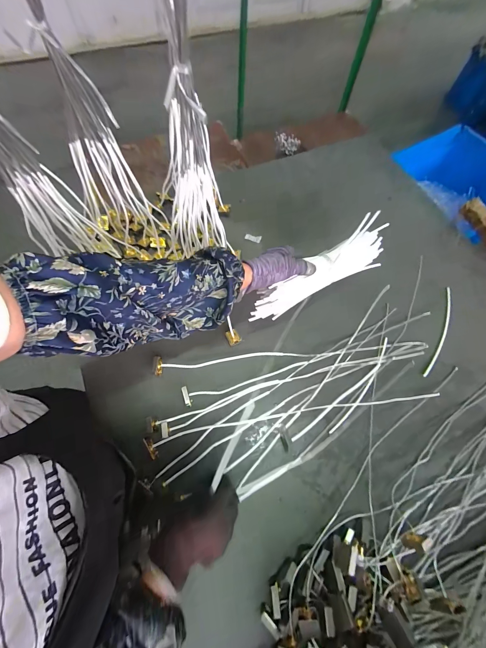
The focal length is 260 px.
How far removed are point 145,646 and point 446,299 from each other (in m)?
0.79

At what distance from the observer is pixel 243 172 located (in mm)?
754

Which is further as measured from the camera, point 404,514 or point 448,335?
point 448,335

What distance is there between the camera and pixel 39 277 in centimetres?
22.9

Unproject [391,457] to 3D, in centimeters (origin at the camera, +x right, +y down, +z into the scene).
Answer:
(27.4, 24.7, 48.4)

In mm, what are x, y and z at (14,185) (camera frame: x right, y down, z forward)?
(-329, -199, 377)

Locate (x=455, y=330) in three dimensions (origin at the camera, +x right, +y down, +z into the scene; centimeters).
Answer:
(47.9, 1.6, 59.0)

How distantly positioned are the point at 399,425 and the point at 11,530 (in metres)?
0.56

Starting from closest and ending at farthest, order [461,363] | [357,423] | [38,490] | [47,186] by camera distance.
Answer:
[38,490], [47,186], [357,423], [461,363]

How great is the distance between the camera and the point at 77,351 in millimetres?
271

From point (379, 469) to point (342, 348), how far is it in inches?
9.14

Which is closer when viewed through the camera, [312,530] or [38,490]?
[38,490]

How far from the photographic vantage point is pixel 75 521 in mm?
210

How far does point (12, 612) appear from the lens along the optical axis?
15.3cm

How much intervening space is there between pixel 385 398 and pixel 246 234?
0.49m

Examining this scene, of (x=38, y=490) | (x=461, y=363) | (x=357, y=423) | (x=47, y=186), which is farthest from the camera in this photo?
(x=461, y=363)

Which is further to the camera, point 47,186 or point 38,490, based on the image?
point 47,186

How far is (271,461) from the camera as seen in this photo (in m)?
0.46

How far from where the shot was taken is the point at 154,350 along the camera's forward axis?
1.775 ft

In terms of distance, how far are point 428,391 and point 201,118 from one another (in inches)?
24.09

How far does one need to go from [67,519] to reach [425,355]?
2.102 ft

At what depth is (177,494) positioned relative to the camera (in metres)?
0.42

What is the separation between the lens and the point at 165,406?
50.3 cm
